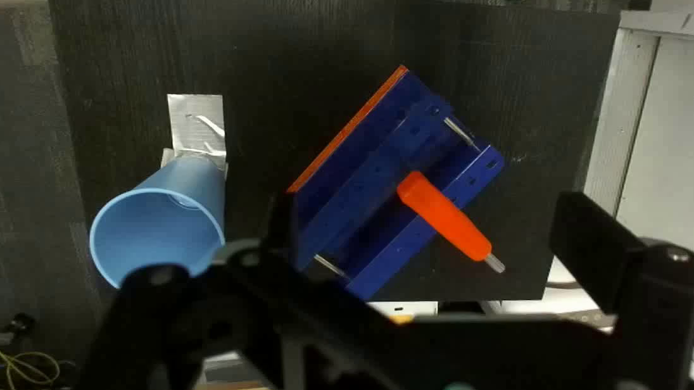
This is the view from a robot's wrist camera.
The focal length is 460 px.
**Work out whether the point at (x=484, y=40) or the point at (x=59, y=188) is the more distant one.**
the point at (x=59, y=188)

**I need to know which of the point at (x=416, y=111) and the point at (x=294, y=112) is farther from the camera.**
the point at (x=294, y=112)

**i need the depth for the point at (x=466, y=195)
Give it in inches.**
15 inches

